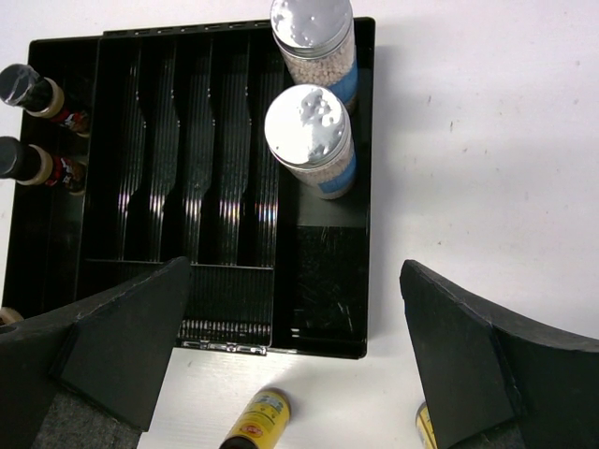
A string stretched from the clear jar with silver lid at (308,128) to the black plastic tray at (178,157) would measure 22.2 centimetres.
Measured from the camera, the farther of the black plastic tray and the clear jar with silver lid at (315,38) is the black plastic tray.
